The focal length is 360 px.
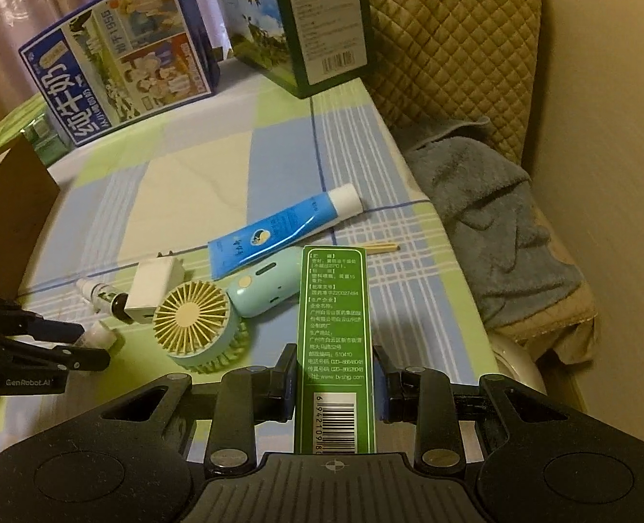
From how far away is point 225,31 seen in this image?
59.5 cm

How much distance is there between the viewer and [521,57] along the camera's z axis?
21.79 inches

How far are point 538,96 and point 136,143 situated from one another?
832mm

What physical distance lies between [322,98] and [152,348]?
35.9cm

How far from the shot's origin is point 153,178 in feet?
1.322

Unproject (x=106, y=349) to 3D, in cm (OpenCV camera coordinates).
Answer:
(-18.5, 7.4, 26.3)

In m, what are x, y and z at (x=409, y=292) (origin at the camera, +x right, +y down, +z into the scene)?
(0.064, 0.023, 0.261)

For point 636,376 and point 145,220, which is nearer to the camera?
point 145,220

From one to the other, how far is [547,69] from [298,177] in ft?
2.184

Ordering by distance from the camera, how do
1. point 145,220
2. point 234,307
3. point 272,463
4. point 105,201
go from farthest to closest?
point 105,201, point 145,220, point 234,307, point 272,463

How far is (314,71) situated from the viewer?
0.421 m

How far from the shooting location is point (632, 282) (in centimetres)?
52.0

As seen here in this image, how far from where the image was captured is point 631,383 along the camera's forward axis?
0.532 metres

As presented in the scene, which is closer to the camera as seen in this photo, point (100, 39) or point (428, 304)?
point (428, 304)

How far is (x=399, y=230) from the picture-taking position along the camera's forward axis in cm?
29.7

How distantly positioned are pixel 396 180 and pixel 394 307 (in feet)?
0.443

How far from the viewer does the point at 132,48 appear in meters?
0.405

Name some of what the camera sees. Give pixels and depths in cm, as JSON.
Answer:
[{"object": "green carton", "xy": [338, 349], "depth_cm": 12.7}]
